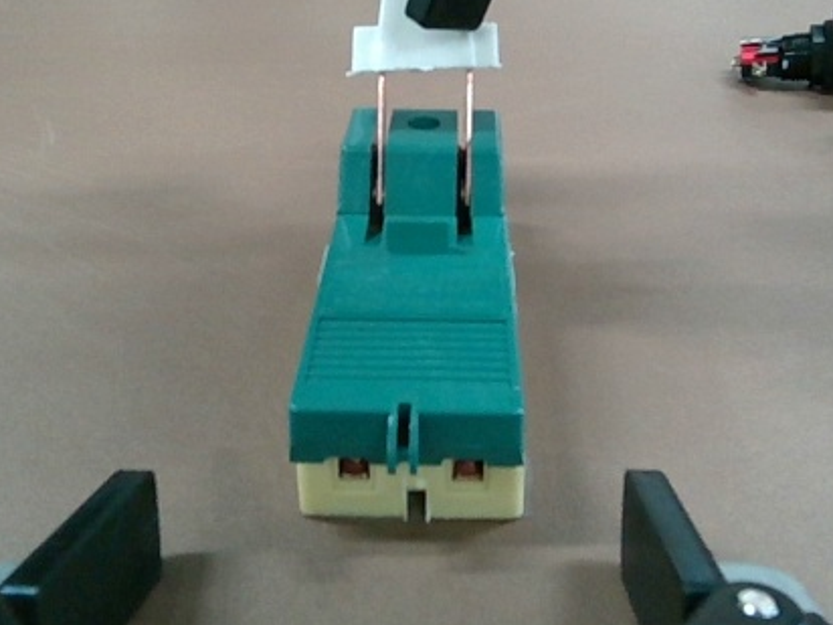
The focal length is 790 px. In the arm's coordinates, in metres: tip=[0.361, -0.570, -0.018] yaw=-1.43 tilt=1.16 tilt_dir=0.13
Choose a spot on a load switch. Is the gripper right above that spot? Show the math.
Load switch: pixel (405, 332)
Where the gripper would land: (391, 515)
Error right in the picture ≈ 0.004 m
Error up in the picture ≈ 0.012 m
Picture right, in the arm's axes = (cos(yaw), sin(yaw)) = (cos(-1.43), sin(-1.43)) = (0.140, -0.990)
Picture up, in the arm's axes = (-sin(yaw), cos(yaw)) = (0.990, 0.140)
Move = error right · picture right + error up · picture up = 0.004 · (0.140, -0.990) + 0.012 · (0.990, 0.140) = (0.012, -0.002) m
Goal = tip + move = (0.361, -0.570) + (0.012, -0.002) = (0.373, -0.572) m
Length of the move = √(0.012² + (-0.002)²) = 0.012 m
Lined up (within 0.02 m)? 0.012 < 0.02, so yes
